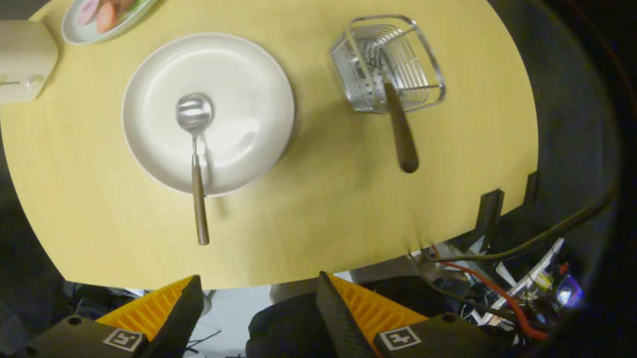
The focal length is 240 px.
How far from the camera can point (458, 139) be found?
1.088 ft

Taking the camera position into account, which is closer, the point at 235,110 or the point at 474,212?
the point at 235,110

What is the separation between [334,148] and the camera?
0.296 m

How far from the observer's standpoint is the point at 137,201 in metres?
0.264

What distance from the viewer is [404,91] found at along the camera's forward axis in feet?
0.912

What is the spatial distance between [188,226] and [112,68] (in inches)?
11.16

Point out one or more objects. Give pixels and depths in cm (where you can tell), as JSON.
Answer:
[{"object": "toaster", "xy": [10, 62]}, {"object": "fork", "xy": [399, 125], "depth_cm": 16.0}, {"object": "wire cutlery holder", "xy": [389, 62]}, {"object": "white plate", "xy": [248, 80], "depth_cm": 24.7}, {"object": "table", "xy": [307, 221], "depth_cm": 31.5}, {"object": "spoon", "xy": [196, 154], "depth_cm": 23.7}]

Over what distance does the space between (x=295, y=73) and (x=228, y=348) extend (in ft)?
7.233

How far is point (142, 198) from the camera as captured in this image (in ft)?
0.871

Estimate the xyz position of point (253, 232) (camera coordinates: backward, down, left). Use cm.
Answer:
(-30.7, 8.3, 8.4)

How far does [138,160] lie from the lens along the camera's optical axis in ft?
0.719

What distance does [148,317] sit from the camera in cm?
6.9

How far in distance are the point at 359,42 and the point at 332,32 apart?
1.50 inches

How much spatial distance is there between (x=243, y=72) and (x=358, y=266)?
1.151 feet

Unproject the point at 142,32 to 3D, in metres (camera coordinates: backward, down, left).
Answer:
(-0.198, -0.235, 0.217)

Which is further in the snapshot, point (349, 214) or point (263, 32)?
point (349, 214)

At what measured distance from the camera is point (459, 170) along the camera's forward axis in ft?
1.134
